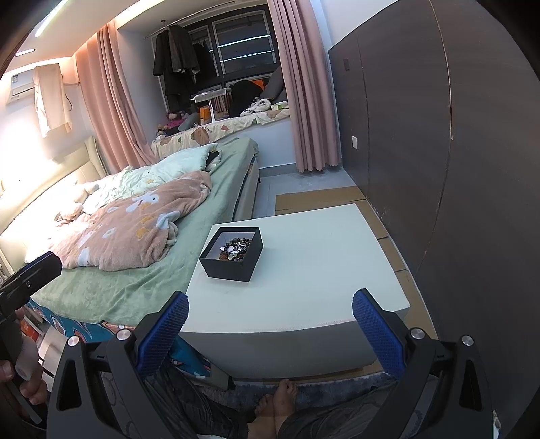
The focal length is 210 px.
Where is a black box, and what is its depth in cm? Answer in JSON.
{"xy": [231, 270], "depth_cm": 42.3}
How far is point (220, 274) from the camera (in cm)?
44.3
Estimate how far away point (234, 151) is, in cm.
140.9
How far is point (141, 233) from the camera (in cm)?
55.5
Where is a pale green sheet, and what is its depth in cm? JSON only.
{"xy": [122, 299], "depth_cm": 44.0}
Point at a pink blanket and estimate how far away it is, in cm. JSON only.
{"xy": [132, 232], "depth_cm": 55.9}
